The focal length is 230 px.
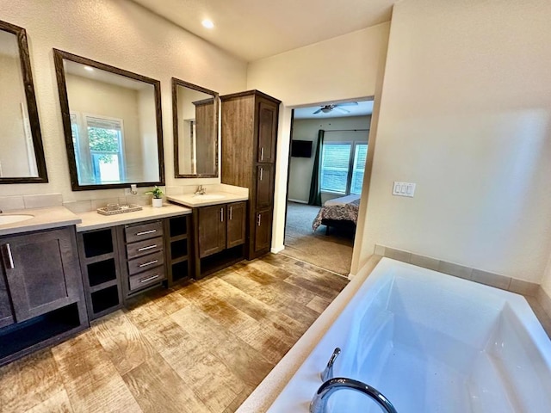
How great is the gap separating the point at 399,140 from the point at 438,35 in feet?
2.62

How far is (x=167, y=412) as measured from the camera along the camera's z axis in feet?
3.98

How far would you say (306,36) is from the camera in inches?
98.3

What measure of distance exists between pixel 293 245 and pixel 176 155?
2193 millimetres

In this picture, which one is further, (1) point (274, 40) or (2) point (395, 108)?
(1) point (274, 40)

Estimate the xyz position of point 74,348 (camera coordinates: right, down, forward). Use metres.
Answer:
(-1.41, 0.99, 1.58)

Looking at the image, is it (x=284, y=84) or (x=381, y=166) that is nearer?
(x=381, y=166)

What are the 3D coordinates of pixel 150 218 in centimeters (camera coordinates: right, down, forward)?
(-115, 11, 207)

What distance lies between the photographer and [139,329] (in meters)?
1.77

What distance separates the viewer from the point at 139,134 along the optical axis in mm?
2336

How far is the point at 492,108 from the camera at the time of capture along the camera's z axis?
64.2 inches

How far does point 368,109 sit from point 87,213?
551cm

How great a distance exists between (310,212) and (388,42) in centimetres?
462

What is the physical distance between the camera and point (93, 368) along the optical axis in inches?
56.5

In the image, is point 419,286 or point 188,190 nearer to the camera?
point 419,286

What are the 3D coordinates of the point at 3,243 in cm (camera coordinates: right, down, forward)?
(-162, 22, 134)

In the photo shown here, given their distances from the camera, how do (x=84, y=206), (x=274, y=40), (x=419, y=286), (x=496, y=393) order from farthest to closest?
1. (x=274, y=40)
2. (x=84, y=206)
3. (x=419, y=286)
4. (x=496, y=393)

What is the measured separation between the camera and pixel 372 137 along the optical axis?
90.0 inches

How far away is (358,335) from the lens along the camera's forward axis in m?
1.28

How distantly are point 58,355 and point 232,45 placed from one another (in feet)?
11.1

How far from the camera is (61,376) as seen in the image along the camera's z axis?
1377 millimetres

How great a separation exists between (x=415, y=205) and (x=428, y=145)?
19.9 inches

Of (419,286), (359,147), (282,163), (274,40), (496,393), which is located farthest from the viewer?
(359,147)
